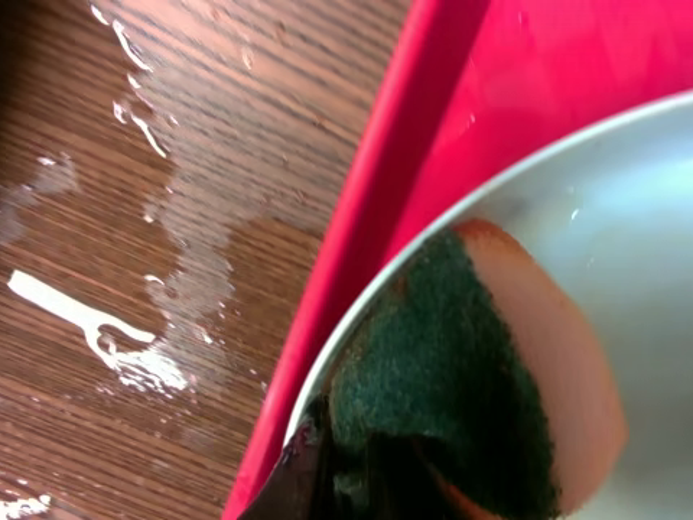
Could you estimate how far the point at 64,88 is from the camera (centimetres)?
10.4 cm

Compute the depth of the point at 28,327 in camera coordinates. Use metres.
0.117 m

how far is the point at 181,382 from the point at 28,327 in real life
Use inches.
1.6 in

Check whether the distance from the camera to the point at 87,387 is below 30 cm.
yes

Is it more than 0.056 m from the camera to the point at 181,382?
yes

